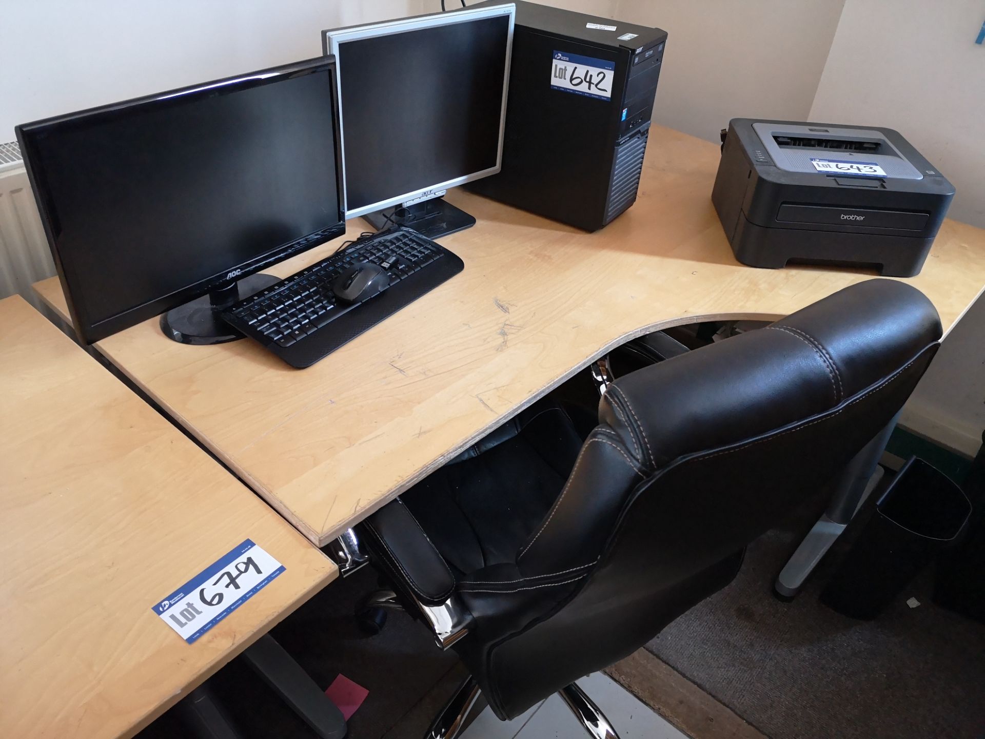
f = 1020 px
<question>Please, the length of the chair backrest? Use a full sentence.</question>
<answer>The object referred to as the chair backrest is roughly 2.1 feet long.</answer>
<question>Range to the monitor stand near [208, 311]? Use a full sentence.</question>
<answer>The image puts the monitor stand near [208, 311] at a depth of 5.1 feet.</answer>
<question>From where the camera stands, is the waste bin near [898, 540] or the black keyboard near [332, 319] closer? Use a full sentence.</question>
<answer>In the comparison between the waste bin near [898, 540] and the black keyboard near [332, 319], the closer to the camera is the black keyboard.</answer>
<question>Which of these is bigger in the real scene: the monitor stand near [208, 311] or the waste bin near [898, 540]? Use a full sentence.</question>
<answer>Taking the monitor stand near [208, 311] and the waste bin near [898, 540] at their real sizes, the bigger is the waste bin.</answer>
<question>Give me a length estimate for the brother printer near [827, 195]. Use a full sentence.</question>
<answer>Tip to tip, the brother printer near [827, 195] measures about 1.3 feet.</answer>
